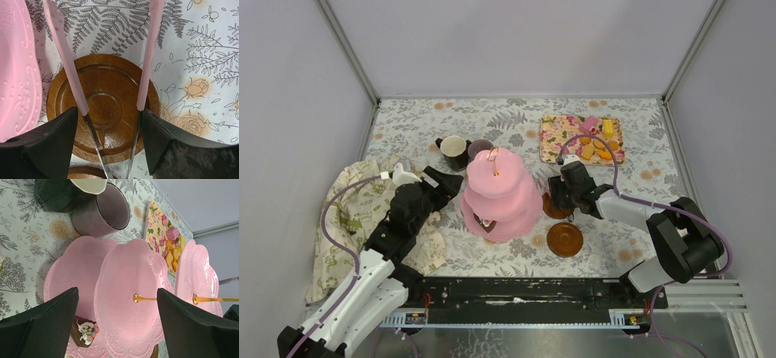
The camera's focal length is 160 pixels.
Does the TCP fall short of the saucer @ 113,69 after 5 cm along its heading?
nope
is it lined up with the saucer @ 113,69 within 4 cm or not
yep
